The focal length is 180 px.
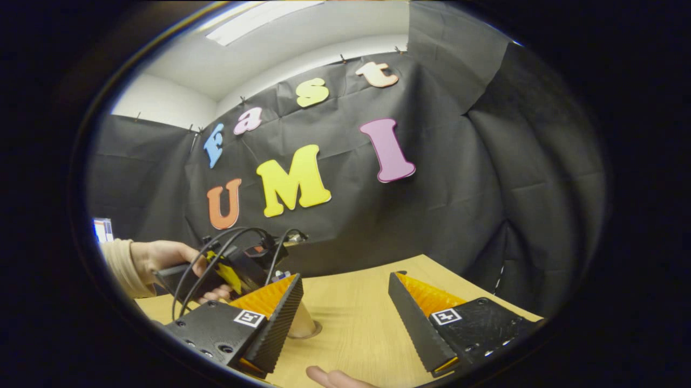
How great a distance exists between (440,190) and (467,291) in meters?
0.45

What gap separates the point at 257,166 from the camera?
0.85 m

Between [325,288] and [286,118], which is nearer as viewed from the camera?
[325,288]

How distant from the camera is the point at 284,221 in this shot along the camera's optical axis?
76.4cm

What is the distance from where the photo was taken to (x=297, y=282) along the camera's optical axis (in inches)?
5.05

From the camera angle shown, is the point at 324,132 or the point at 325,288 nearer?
the point at 325,288

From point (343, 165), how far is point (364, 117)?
296 mm

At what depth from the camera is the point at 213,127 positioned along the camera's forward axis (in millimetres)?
1022

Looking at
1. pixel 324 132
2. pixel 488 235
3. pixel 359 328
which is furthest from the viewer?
pixel 324 132

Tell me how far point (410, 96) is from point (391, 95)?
0.10 metres

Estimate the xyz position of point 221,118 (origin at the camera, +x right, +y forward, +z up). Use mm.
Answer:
(-1104, 1024, 791)

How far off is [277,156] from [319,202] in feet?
1.25

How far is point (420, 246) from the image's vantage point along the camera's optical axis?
64.6 centimetres

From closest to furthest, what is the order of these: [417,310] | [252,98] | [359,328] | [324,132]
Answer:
[417,310] < [359,328] < [324,132] < [252,98]

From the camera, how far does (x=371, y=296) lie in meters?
0.42

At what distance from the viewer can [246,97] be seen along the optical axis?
104.5 cm

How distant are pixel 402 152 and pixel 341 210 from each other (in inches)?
14.53

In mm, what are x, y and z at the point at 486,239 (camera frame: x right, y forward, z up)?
(565, 518, -190)

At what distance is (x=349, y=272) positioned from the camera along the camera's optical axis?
67.6 centimetres

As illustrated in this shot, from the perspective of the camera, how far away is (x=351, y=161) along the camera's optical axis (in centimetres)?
72.3

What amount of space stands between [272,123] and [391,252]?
1.03m

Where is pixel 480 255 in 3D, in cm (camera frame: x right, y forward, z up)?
(55.1, 52.7, -27.1)

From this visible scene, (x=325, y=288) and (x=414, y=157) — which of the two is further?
(x=414, y=157)
